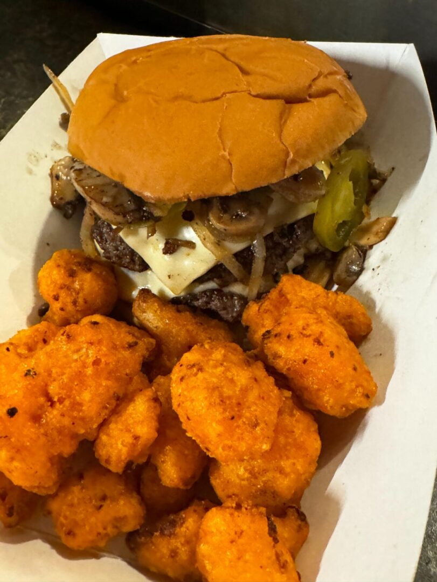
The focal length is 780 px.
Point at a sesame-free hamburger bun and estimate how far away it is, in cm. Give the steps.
Location: (212, 114)
Edges: (68, 130), (359, 100)
Size in the image = √((359 - 68)² + (130 - 100)²) = 293 px
Real size ≈ 10.5 cm
Distance from the camera = focal length × real size / size in the image = 780 × 10.5 / 293 = 28.0 cm
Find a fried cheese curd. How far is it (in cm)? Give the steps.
Location: (307, 299)
Edges: (247, 306), (366, 312)
Size in the image = √((366 - 247)² + (312 - 306)²) = 119 px
Real size ≈ 4.4 cm
Distance from the camera = focal length × real size / size in the image = 780 × 4.4 / 119 = 28.8 cm
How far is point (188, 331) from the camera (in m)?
0.306
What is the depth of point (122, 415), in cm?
26.6
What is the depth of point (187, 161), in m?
0.275
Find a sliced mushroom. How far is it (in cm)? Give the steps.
Location: (109, 197)
Edges: (71, 170), (151, 222)
Size in the image = √((151 - 71)² + (222 - 170)²) = 95 px
Real size ≈ 3.7 cm
Distance from the camera = focal length × real size / size in the image = 780 × 3.7 / 95 = 30.4 cm
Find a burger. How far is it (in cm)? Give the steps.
Location: (220, 170)
Edges: (60, 160), (381, 184)
Size in the image = √((381 - 60)² + (184 - 160)²) = 322 px
Real size ≈ 12.3 cm
Distance from the camera = focal length × real size / size in the image = 780 × 12.3 / 322 = 29.8 cm
